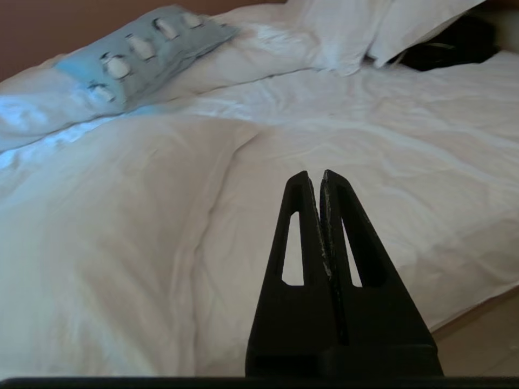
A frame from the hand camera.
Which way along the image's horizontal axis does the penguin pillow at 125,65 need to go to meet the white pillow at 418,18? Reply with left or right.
Right
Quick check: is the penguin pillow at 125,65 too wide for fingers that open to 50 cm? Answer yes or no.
No
